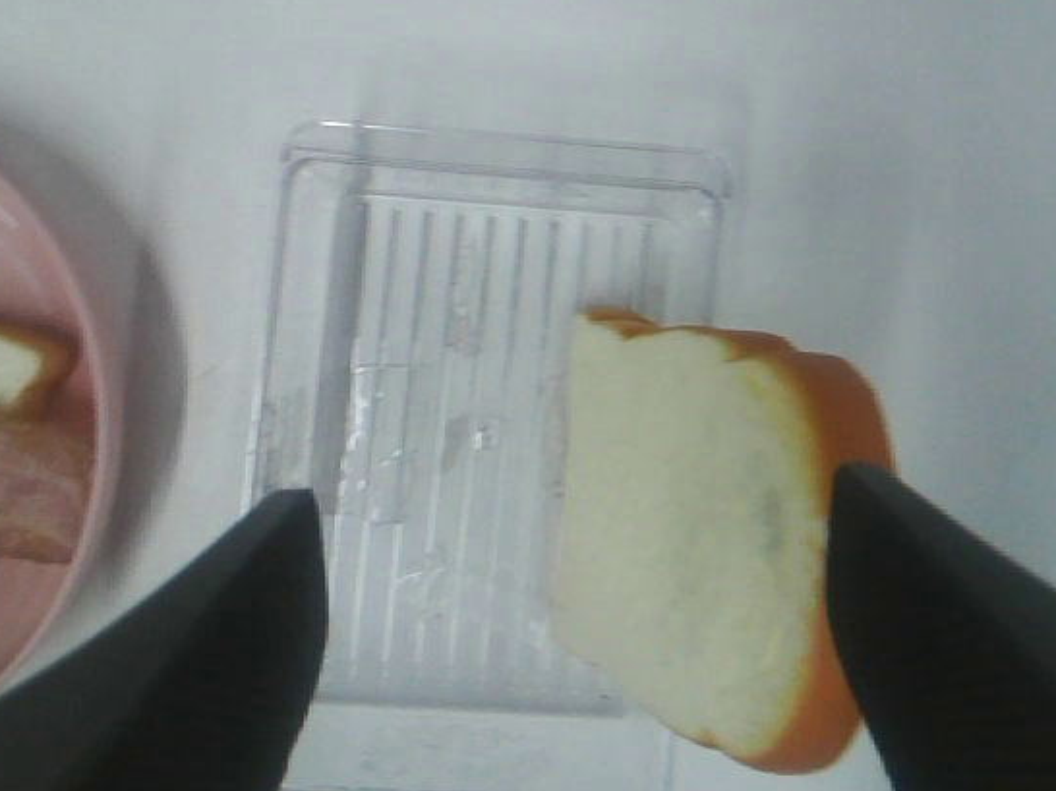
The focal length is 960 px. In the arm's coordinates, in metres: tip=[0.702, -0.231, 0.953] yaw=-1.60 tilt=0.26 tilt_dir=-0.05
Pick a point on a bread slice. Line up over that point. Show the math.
Bread slice: pixel (712, 436)
Going straight down, the gripper lands at: (541, 321)
Gap right in the image: about 0.042 m
Gap up in the image: about -0.016 m
Image right, in the arm's axes = (cos(yaw), sin(yaw)) = (cos(-1.60), sin(-1.60)) = (-0.029, -1.000)
Image up, in the arm's axes = (-sin(yaw), cos(yaw)) = (1.000, -0.029)
Move = gap right * image right + gap up * image up = 0.042 * (-0.029, -1.000) + (-0.016) * (1.000, -0.029) = (-0.017, -0.042) m
Target = tip + move = (0.702, -0.231) + (-0.017, -0.042) = (0.685, -0.273) m
Distance to move = sqrt((-0.017)^2 + (-0.042)^2) = 0.045 m
Lined up to begin with (within 0.02 m)? 0.045 >= 0.02, so no
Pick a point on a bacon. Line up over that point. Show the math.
Bacon: pixel (12, 472)
Going straight down, the gripper lands at: (541, 321)
Gap right in the image: about -0.161 m
Gap up in the image: about -0.043 m
Image right, in the arm's axes = (cos(yaw), sin(yaw)) = (cos(-1.60), sin(-1.60)) = (-0.029, -1.000)
Image up, in the arm's axes = (-sin(yaw), cos(yaw)) = (1.000, -0.029)
Move = gap right * image right + gap up * image up = -0.161 * (-0.029, -1.000) + (-0.043) * (1.000, -0.029) = (-0.038, 0.162) m
Target = tip + move = (0.702, -0.231) + (-0.038, 0.162) = (0.664, -0.069) m
Distance to move = sqrt((-0.038)^2 + 0.162^2) = 0.166 m
Lined up to begin with (within 0.02 m)? 0.166 >= 0.02, so no
